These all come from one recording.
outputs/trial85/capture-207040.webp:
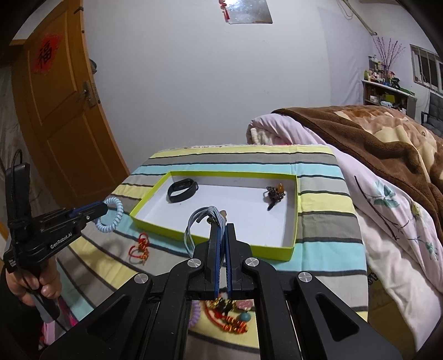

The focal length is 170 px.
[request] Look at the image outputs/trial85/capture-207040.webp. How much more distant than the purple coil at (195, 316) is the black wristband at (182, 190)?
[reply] The gap is 8 in.
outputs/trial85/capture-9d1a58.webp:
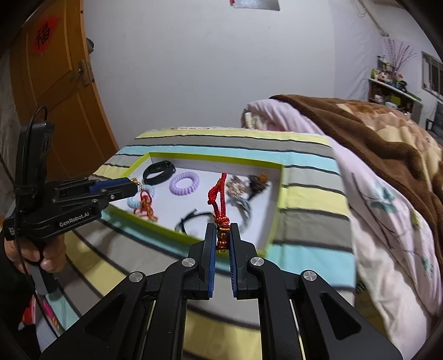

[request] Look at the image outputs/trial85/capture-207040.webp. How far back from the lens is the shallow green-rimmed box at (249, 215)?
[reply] 11 in from the camera.
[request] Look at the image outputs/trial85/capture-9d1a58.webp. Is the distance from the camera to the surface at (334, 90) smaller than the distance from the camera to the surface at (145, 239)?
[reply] no
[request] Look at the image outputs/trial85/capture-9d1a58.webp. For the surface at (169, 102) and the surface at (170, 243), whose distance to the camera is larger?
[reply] That would be the surface at (169, 102).
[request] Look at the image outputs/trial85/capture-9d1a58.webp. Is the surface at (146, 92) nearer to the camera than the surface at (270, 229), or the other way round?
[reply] The surface at (270, 229), by the look of it.
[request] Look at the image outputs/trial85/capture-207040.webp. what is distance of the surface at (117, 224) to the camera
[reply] The surface at (117, 224) sits about 8 in away.
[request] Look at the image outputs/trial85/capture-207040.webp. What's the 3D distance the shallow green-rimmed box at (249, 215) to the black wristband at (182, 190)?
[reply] approx 7 in
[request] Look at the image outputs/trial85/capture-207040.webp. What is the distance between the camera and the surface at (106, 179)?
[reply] The camera is 42 in from the surface at (106, 179).
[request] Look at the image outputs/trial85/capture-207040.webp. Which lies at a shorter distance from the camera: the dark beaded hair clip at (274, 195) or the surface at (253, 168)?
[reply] It's the dark beaded hair clip at (274, 195).
